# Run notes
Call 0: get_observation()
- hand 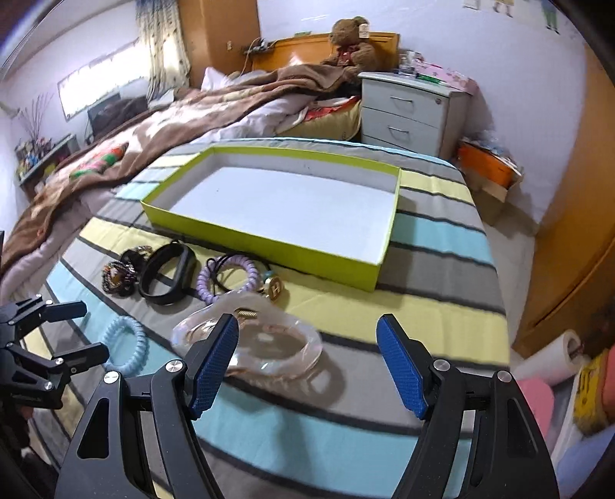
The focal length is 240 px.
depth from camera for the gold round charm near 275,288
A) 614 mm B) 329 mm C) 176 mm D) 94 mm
C)
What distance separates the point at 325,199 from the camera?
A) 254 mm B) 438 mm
A)
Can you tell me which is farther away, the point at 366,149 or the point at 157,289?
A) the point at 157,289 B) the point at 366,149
B)
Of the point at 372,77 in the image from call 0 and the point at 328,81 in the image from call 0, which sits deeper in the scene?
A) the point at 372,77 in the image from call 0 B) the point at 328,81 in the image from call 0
B)
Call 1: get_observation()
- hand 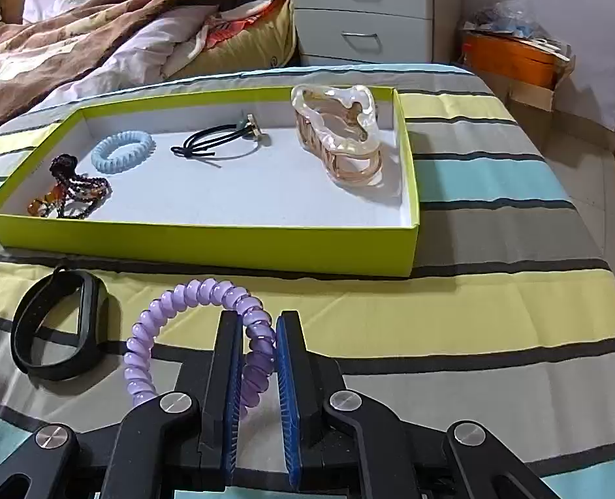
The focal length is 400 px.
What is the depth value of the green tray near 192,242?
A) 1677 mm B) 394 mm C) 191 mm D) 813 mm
C)
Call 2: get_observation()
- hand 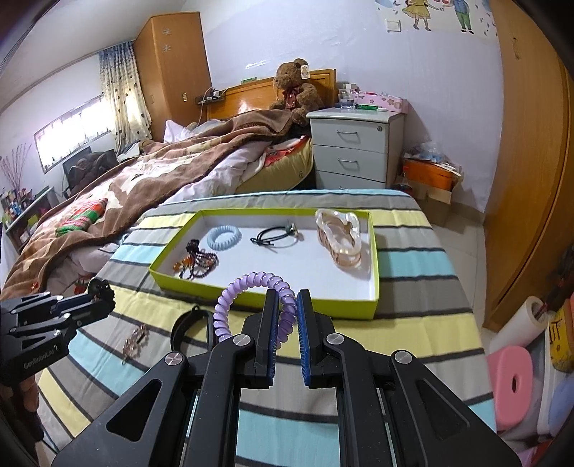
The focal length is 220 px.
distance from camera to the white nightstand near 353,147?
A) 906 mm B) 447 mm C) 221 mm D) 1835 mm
A)
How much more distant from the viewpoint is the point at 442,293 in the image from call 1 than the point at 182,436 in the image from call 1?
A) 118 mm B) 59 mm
A)
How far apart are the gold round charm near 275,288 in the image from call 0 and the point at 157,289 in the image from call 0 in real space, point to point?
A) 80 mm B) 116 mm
B)
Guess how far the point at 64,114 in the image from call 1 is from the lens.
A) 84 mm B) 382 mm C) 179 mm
B)
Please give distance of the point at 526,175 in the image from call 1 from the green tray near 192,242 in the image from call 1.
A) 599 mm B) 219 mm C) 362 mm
B)
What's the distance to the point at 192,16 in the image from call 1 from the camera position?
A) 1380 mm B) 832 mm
B)
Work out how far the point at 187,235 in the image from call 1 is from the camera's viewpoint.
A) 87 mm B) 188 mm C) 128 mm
B)
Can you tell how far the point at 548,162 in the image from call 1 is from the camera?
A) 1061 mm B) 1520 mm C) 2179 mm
A)
